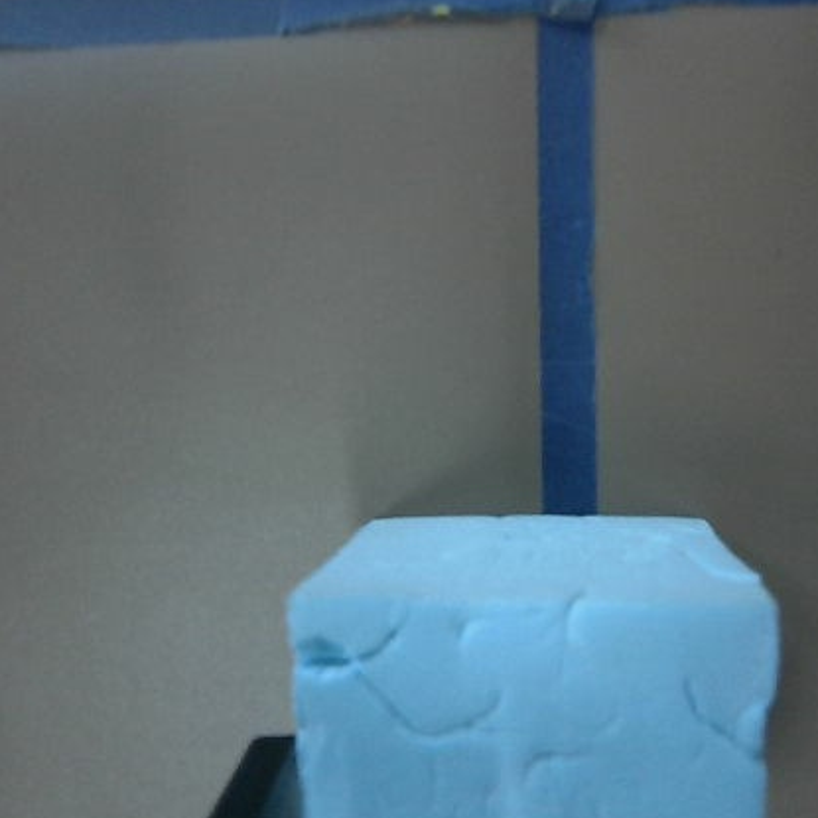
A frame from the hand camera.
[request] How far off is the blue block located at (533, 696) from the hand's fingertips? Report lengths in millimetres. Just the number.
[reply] 56
